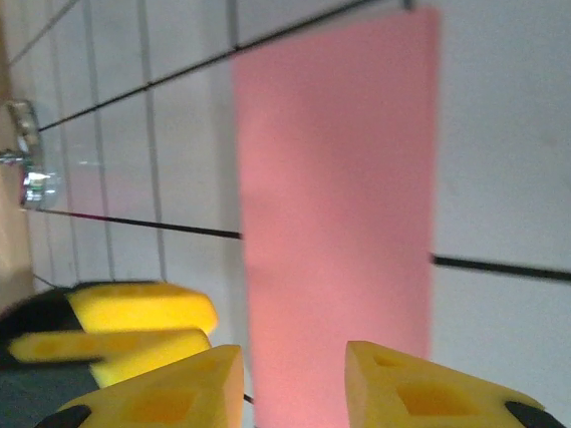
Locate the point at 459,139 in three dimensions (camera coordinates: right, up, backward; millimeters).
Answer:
(59, 25, -135)

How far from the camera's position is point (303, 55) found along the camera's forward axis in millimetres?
179

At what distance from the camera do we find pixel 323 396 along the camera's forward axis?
19.3cm

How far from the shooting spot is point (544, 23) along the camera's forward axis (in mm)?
115

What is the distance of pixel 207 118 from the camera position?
237mm

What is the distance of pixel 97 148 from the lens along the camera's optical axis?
0.361 m

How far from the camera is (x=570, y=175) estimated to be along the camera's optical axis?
11.4 centimetres

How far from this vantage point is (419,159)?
14.6 centimetres

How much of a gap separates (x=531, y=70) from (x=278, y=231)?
0.126 metres

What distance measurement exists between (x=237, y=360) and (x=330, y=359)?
0.115m

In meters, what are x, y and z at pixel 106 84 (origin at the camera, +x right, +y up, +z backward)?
(-0.150, 0.109, -0.332)

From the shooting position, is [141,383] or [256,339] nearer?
[141,383]

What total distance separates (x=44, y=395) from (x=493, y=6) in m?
0.181

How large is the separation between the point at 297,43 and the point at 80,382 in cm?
15.8

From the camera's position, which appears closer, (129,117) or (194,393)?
(194,393)

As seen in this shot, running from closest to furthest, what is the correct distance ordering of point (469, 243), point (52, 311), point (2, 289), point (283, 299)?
point (469, 243) → point (52, 311) → point (283, 299) → point (2, 289)

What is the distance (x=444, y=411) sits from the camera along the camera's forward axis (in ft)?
0.227

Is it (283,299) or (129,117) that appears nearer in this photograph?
(283,299)

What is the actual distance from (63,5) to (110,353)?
390 mm

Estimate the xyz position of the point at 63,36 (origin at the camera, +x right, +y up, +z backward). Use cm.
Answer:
(-22.1, 17.7, -39.1)

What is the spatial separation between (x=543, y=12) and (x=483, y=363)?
11.3cm

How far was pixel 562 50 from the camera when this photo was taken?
0.113m

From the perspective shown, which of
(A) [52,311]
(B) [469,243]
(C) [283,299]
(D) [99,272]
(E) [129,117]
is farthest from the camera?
(D) [99,272]
